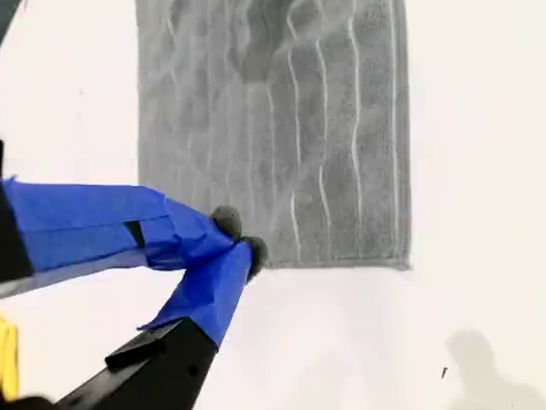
Operator: How far does the spot at <336, 103> lie from the point of view of this shot, in centimeters? Leave out the unit.
Robot: 31.2
Operator: How far does the spot at <270, 102> lie from the point of view of this shot, in centimeters? Leave out the unit.
Robot: 35.6
Operator: How far does the spot at <503, 128> lie from the point of view of this shot, in centimeters? Leave out the unit.
Robot: 23.8
